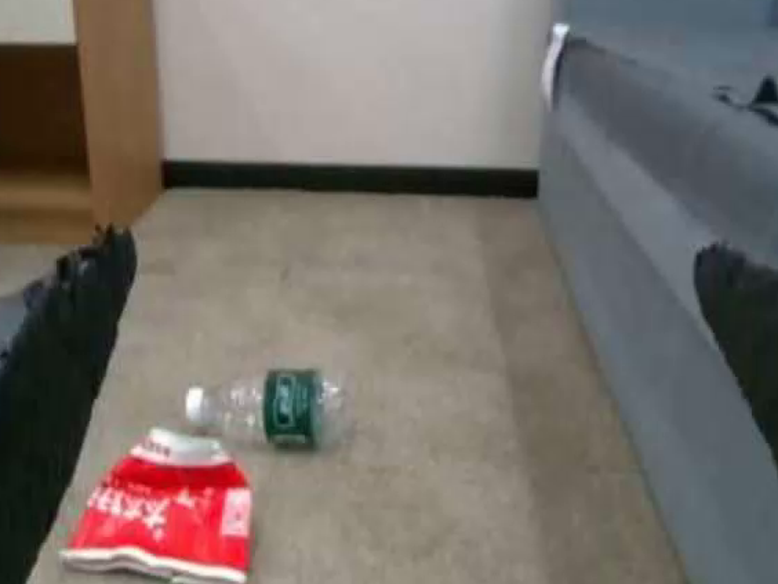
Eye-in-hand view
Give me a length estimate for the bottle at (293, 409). 177 mm
